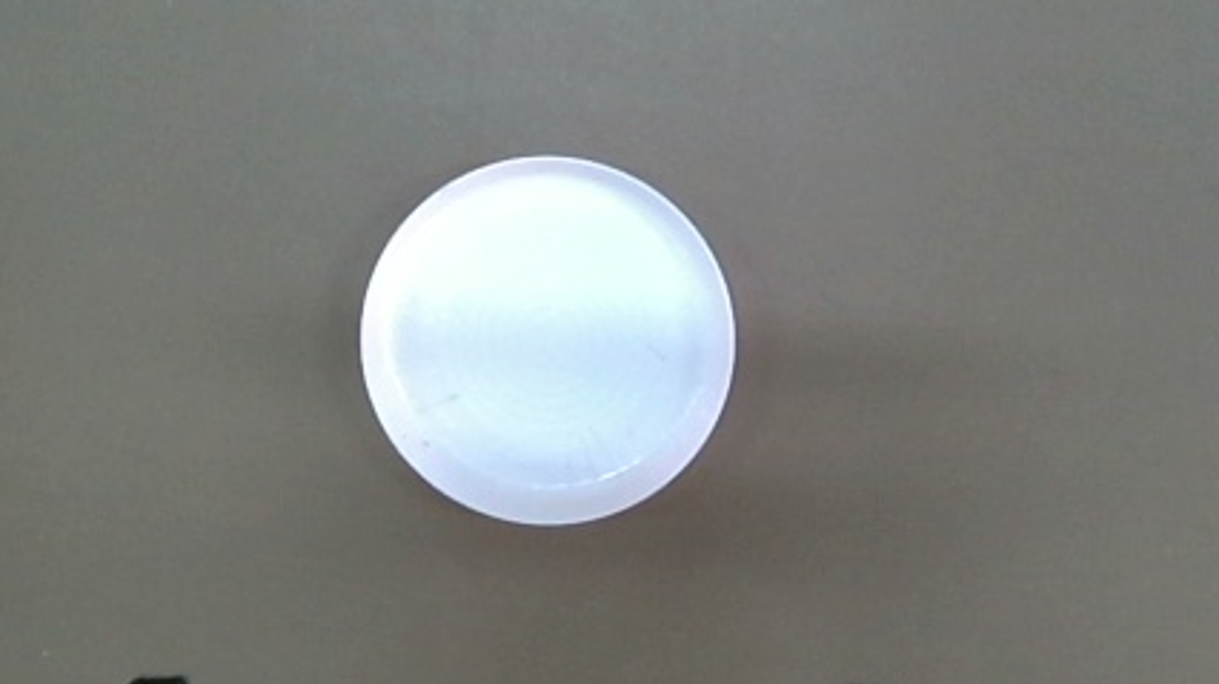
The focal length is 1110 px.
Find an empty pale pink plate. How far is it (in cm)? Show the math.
Location: (550, 342)
Opposite edges: (361, 342), (733, 342)
Size in the image = 733 − 361 = 372 px
Actual size ≈ 18.3 cm
Distance = focal length × actual size ÷ size in the image = 1110 × 18.3 ÷ 372 = 54.6 cm
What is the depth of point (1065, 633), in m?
0.58
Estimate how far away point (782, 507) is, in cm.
57.2
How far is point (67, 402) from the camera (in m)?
0.57
